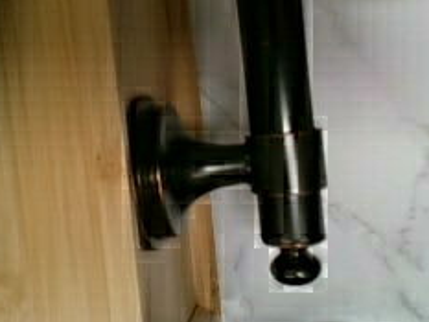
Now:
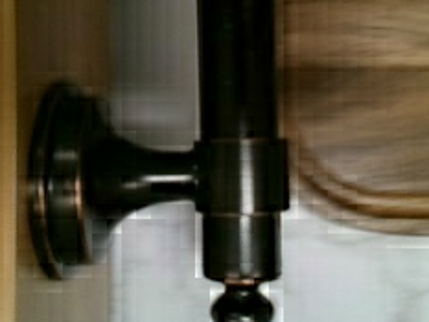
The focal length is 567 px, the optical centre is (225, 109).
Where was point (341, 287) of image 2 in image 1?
out of view
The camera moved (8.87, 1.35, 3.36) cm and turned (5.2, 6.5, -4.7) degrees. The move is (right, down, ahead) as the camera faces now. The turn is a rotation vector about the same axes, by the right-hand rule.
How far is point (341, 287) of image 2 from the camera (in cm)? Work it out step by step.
In image 1: out of view, so can't triangulate
Depth by eye ≈ 23.1 cm
